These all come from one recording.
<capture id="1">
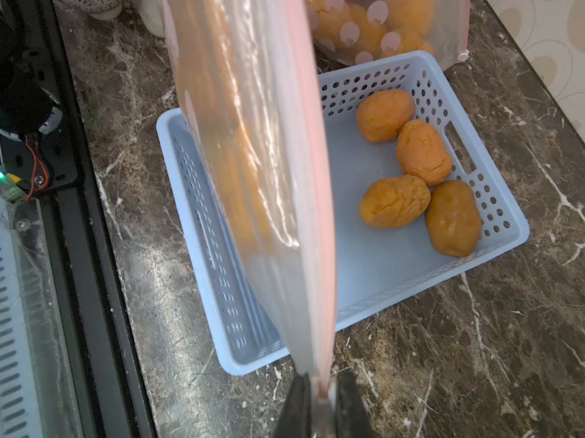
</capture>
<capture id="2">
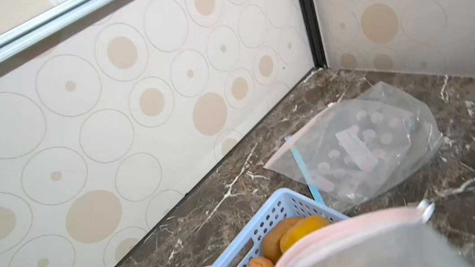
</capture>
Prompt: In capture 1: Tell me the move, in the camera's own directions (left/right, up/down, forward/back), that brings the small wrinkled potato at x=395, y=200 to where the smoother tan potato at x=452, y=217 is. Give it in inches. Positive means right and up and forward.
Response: (2.7, -0.7, 0.1)

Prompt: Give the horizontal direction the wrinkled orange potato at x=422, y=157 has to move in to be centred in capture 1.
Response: left

